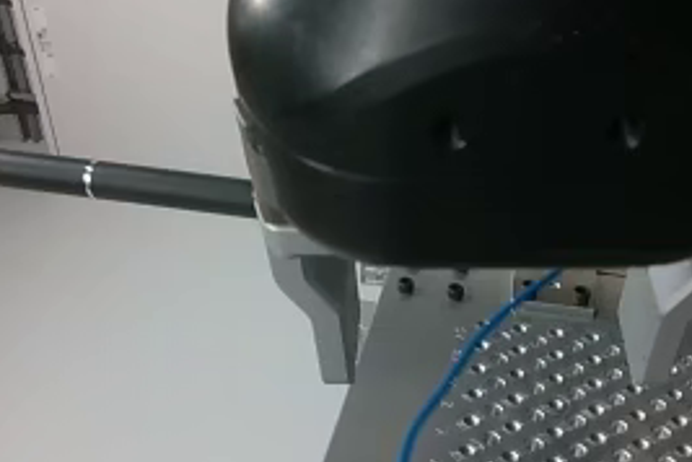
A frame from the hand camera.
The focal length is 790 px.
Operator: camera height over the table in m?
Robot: ~0.258 m
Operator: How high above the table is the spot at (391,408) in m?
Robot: ~0.000 m
